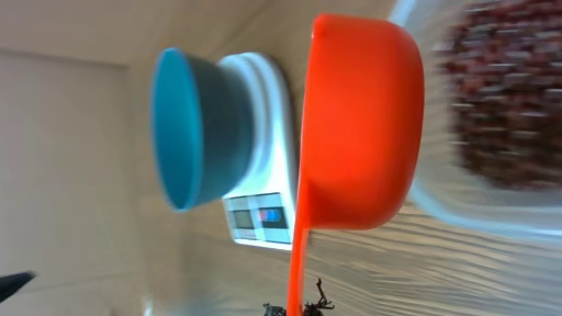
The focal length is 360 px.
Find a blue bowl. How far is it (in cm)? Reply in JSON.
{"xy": [202, 122], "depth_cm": 30.6}
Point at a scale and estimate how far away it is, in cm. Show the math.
Position in the image: (258, 202)
Edges: (255, 52), (261, 245)
Span in the image = √((261 - 255)² + (245 - 52)²) = 193 px
Physical span ≈ 21.6 cm
Depth = focal length × physical span / span in the image = 360 × 21.6 / 193 = 40.3 cm
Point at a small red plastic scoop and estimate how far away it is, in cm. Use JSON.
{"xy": [363, 97], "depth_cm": 9.1}
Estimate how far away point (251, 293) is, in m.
0.493
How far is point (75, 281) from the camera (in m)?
0.977
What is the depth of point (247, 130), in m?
0.348
